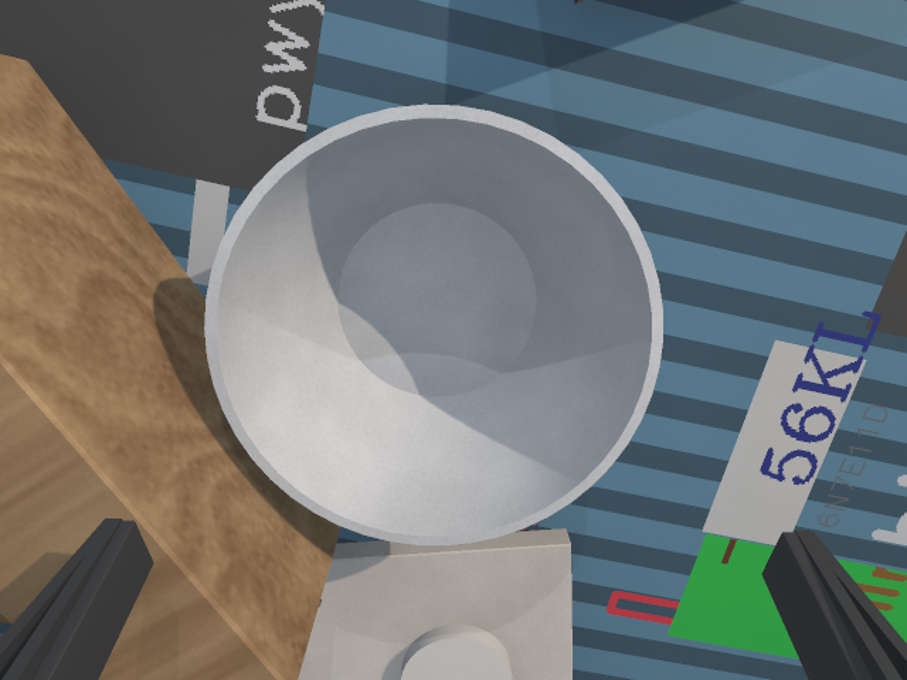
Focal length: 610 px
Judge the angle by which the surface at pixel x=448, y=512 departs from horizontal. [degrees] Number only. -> 74
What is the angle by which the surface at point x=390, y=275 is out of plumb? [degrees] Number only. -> 90
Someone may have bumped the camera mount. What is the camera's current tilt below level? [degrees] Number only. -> 74
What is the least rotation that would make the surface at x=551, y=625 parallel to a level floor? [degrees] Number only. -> 0
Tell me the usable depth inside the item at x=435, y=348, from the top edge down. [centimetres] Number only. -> 5
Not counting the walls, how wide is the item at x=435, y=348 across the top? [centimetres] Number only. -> 11
